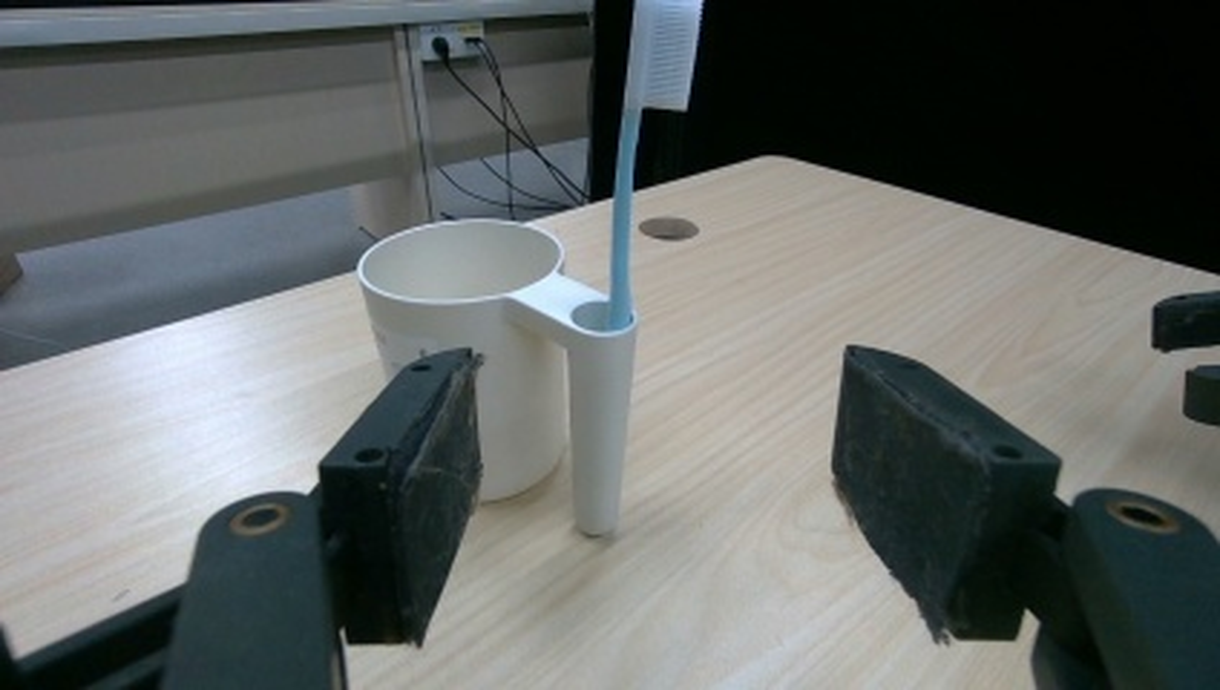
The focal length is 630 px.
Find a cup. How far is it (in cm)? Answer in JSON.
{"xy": [476, 271], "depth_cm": 27.2}
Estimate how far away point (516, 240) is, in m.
0.262
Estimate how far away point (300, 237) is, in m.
2.144
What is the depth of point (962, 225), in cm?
52.2
